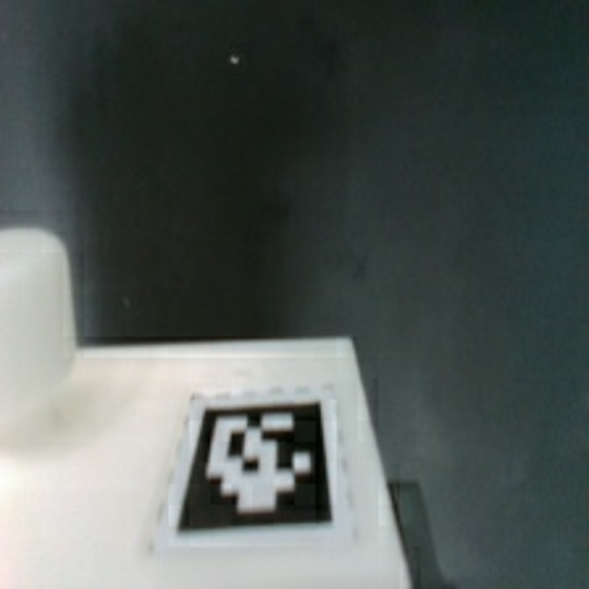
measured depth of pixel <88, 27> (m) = 0.120
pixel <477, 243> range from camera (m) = 0.135
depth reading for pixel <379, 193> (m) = 0.131
